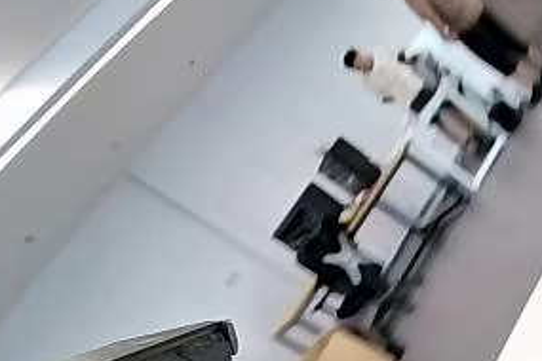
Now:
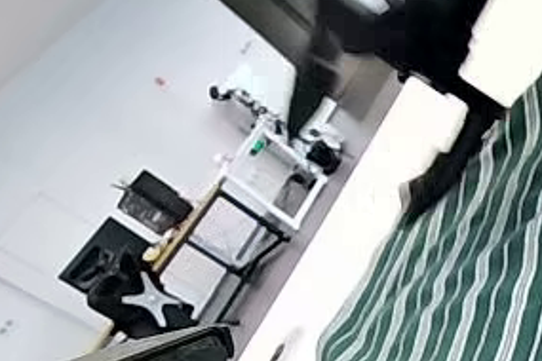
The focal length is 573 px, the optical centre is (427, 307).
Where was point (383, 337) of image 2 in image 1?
out of view
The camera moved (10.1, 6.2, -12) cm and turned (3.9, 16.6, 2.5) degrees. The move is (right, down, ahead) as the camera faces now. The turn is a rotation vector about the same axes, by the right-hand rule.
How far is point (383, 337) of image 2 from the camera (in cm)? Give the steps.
Match in image 1: out of view, so can't triangulate
Depth ≈ 41.8 cm
